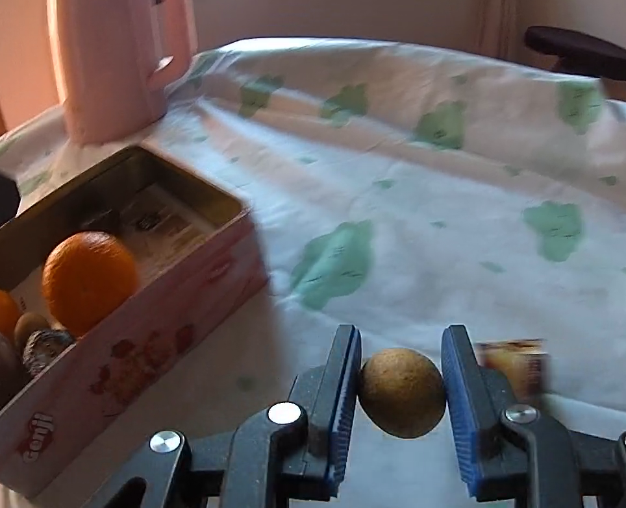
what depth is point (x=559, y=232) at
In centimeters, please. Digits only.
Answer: 22.4
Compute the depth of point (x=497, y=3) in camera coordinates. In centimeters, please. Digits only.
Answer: 168.0
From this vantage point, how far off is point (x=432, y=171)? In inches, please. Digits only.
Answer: 11.3
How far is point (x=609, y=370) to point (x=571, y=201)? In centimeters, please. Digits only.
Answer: 14.5
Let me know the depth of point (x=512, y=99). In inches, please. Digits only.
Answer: 11.4
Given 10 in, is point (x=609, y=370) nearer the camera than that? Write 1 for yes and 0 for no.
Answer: 1
